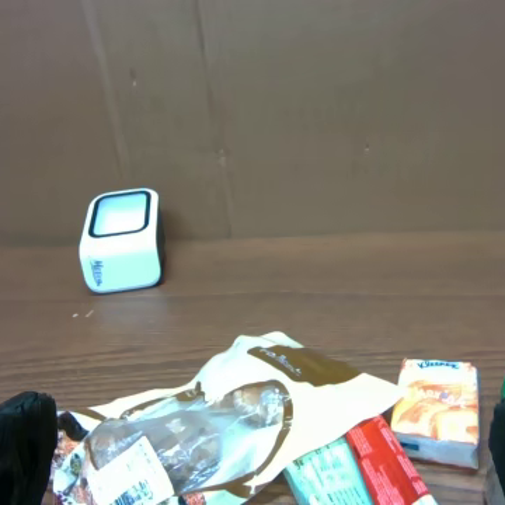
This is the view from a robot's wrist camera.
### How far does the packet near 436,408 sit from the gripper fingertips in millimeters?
237 mm.

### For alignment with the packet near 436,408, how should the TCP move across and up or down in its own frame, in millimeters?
Right: 104 mm, then down: 145 mm.

